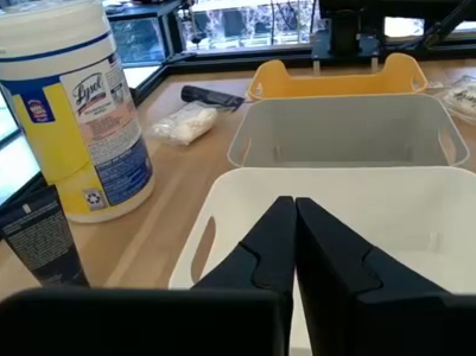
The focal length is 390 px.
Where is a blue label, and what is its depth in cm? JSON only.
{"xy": [125, 172], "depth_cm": 39.4}
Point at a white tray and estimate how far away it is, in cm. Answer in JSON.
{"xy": [423, 211], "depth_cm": 28.9}
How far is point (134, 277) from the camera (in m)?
0.332
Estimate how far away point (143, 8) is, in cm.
205.4
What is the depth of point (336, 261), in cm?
6.8
